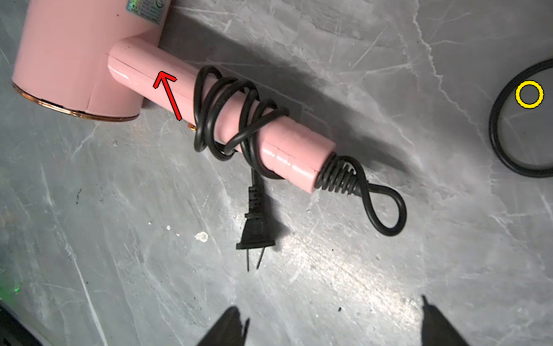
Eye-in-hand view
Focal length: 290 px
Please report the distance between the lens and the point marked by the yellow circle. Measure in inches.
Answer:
5.7
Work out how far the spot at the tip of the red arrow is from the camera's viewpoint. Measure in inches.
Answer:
7.9
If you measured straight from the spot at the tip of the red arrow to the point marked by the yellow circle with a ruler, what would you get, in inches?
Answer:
9.0
